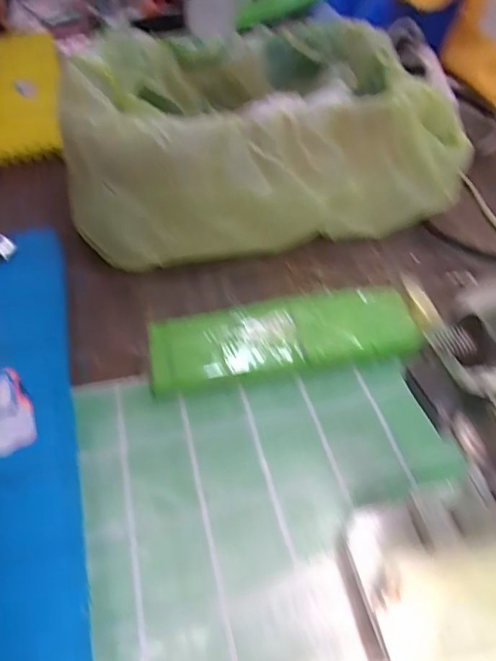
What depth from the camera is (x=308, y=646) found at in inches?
9.27

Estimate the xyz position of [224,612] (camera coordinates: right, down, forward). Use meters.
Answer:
(-0.011, 0.133, 0.249)

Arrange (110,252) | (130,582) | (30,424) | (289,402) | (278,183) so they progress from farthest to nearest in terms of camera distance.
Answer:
(110,252)
(278,183)
(289,402)
(30,424)
(130,582)

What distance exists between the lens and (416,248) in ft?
1.363

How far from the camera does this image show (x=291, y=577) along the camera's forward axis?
0.849 ft

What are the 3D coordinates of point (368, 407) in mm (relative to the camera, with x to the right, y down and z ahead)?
(72, 46, 312)

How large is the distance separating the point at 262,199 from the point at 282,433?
168 millimetres

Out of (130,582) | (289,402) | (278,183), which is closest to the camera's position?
(130,582)

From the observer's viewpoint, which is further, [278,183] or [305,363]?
[278,183]

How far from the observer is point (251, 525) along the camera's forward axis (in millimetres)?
279

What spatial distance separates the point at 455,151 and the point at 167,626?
14.53 inches

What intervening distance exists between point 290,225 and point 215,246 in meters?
0.059

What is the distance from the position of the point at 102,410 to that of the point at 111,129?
0.195 meters

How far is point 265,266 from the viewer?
0.411m

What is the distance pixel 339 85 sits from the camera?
427mm

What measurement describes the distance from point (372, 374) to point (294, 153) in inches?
6.20

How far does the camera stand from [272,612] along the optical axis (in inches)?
9.74

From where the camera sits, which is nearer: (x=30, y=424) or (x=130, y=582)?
(x=130, y=582)

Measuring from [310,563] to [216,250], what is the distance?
0.757ft

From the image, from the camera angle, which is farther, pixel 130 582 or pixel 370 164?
pixel 370 164

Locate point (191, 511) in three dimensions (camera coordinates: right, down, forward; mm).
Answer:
(-30, 98, 283)

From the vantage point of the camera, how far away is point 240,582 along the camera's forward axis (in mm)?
259

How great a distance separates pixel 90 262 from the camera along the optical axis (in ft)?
1.318
